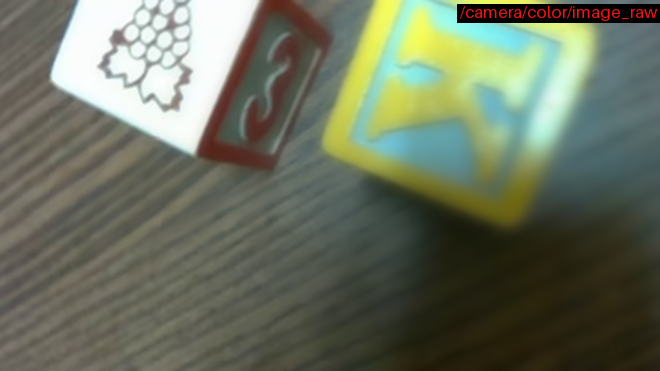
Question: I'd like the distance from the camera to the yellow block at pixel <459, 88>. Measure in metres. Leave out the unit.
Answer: 0.078

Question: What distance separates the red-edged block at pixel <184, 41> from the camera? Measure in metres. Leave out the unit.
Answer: 0.092

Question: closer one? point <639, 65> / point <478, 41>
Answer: point <478, 41>

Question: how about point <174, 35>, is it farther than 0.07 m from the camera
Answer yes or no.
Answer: yes

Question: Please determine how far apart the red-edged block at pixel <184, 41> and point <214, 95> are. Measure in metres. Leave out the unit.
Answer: 0.010

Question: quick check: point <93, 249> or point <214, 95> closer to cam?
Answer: point <214, 95>

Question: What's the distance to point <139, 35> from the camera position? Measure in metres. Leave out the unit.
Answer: 0.095

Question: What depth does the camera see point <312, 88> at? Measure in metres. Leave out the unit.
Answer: 0.118

